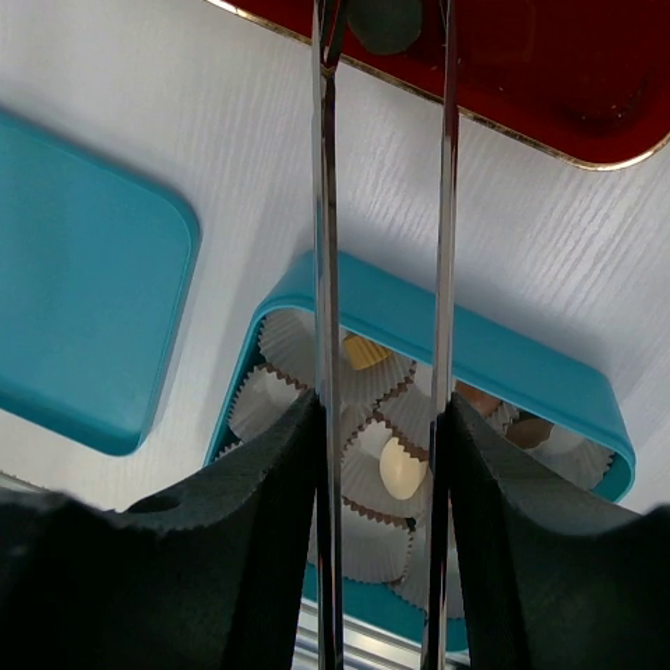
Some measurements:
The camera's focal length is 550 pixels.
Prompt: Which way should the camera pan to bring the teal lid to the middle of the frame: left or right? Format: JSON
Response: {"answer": "left"}

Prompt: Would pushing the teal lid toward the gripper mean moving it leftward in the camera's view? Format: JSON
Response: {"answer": "no"}

